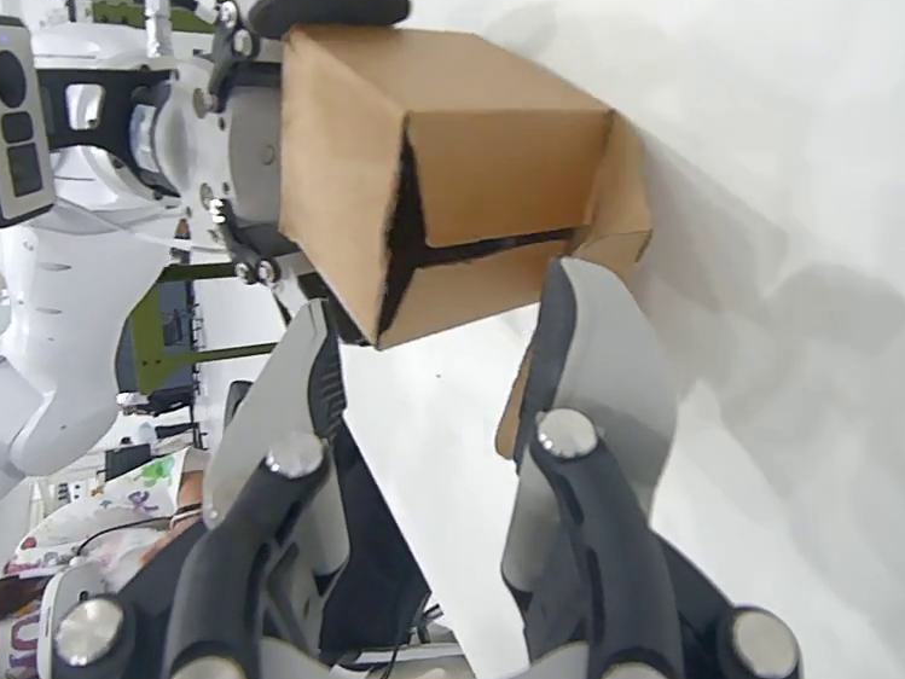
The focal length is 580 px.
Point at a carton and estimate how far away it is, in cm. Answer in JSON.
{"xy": [445, 168], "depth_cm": 16.0}
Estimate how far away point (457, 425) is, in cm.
33.4
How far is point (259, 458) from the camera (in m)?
0.095
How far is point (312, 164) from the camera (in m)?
0.198
